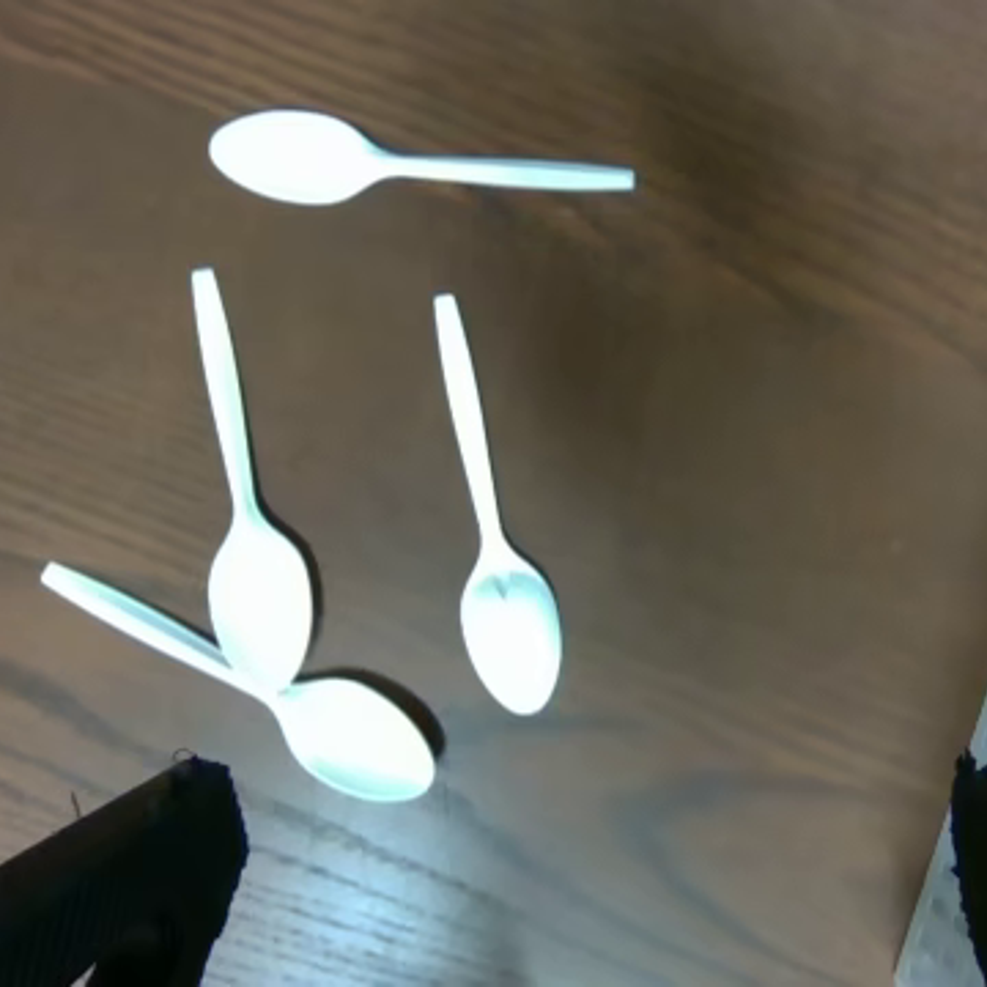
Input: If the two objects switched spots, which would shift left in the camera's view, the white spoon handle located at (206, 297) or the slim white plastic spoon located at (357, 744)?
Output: The slim white plastic spoon
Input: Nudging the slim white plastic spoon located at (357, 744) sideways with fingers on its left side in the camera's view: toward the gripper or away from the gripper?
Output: Toward the gripper
